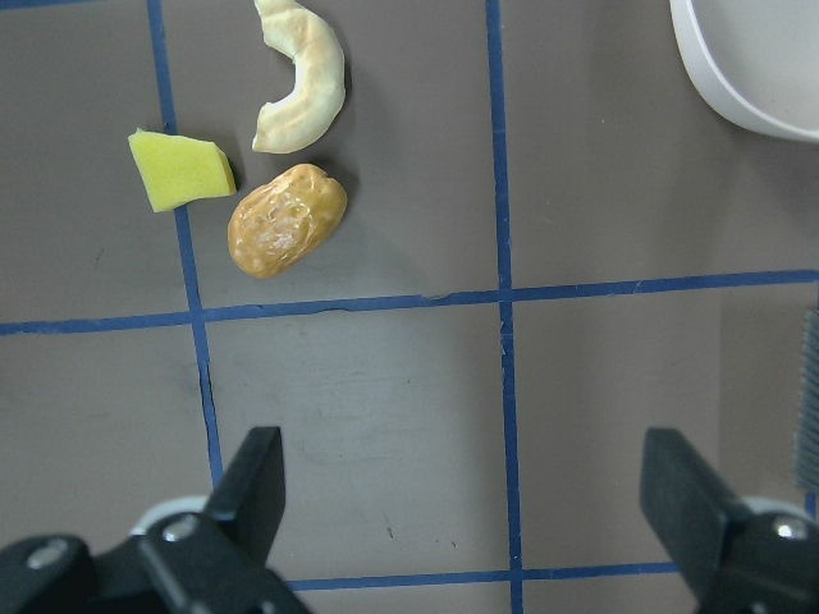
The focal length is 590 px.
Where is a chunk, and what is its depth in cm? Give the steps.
Pixel: (286, 220)
Edges: (232, 256), (337, 181)
Apparent size = √((337 - 232)² + (256 - 181)²) = 129 px
Real size ≈ 9.1 cm
Distance = focal length × real size / apparent size = 590 × 9.1 / 129 = 41.6 cm
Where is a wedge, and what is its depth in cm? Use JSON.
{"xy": [183, 169], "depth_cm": 41.4}
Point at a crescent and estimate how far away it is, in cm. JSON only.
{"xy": [301, 79], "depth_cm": 40.3}
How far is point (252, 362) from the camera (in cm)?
46.2
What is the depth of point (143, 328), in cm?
46.1
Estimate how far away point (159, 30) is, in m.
0.429
